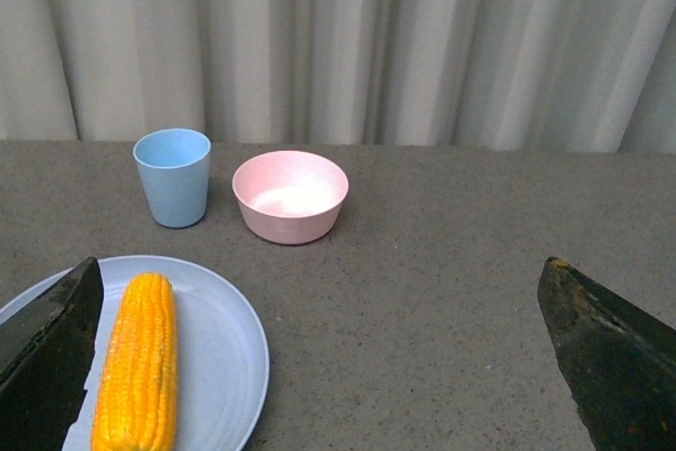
1. Left or right: which lateral move takes the gripper away from the cup?
Right.
2. To bring the corn over to the cup, does the robot need to move it down or up in the image?
Up.
3. Picture-wise, is the plate at [222, 335] up or down from the cup?
Down.
4. With the gripper camera fixed, should the corn be shifted right or left to centre it horizontally?
Right.
5. The cup is staying where it is; to get the corn there, must it go farther from the camera or closer to it?
Farther.
